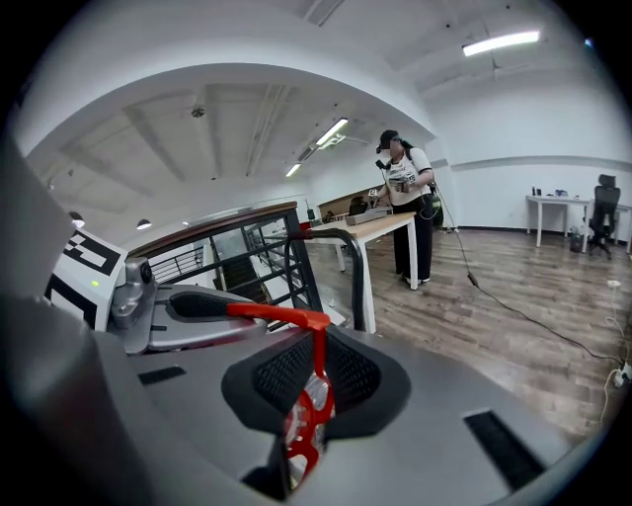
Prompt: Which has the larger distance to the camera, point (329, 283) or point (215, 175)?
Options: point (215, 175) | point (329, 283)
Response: point (215, 175)

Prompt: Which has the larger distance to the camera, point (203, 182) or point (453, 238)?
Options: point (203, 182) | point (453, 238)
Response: point (203, 182)

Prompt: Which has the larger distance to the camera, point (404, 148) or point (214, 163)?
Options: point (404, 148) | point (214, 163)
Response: point (214, 163)

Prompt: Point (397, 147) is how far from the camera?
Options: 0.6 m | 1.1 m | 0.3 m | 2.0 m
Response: 1.1 m

